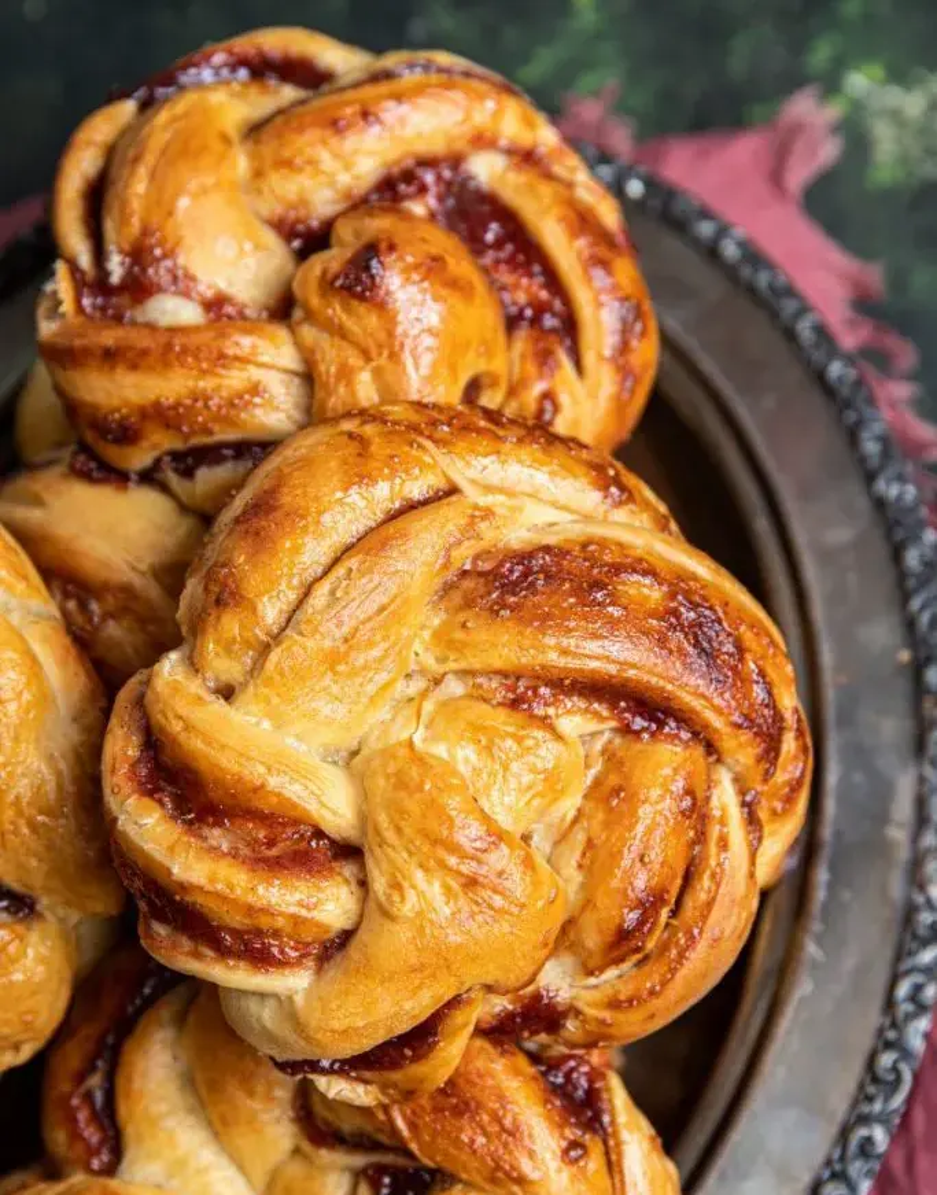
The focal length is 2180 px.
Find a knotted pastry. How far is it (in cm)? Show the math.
Pixel: (450, 755)
Edge pixels: (121, 870), (779, 640)
Apparent size = √((779 − 121)² + (870 − 640)²) = 697 px
True size ≈ 10.3 cm
Depth = focal length × true size / apparent size = 2180 × 10.3 / 697 = 32.2 cm
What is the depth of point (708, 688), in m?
0.333
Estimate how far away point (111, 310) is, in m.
0.371
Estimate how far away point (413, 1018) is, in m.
0.317
